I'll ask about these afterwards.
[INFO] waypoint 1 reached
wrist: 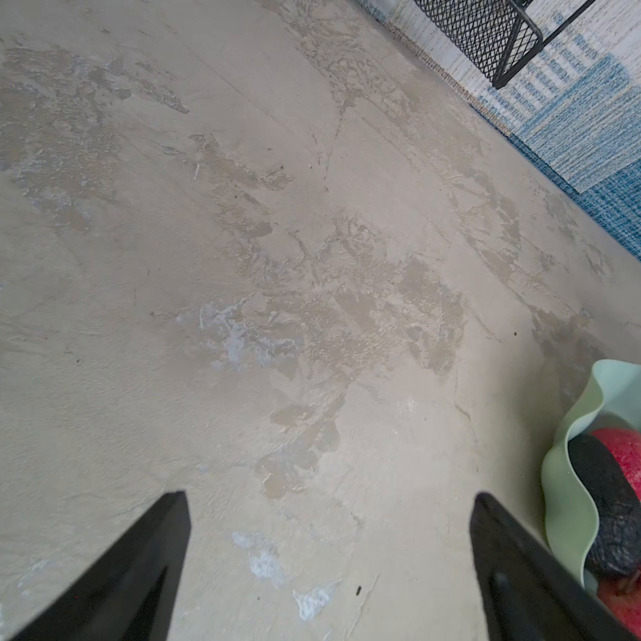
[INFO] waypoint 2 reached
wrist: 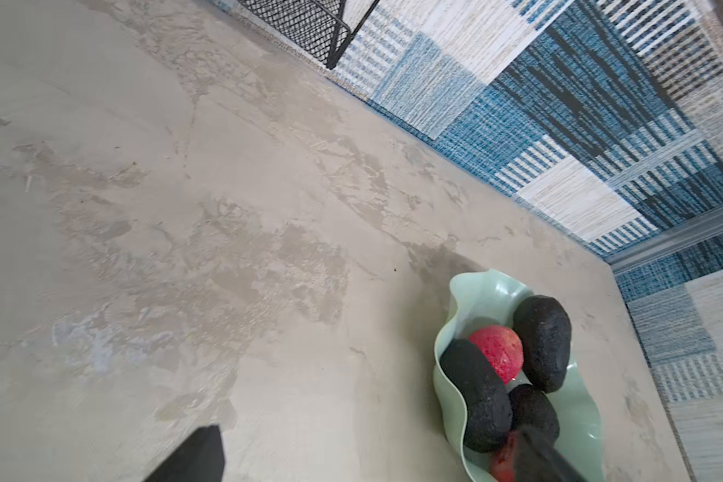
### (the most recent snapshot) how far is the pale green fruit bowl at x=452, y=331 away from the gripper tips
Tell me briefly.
My estimate: 251 mm.

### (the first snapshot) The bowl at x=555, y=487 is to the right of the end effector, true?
yes

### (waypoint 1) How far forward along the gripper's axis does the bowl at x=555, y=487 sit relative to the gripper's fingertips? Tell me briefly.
Close to 119 mm.

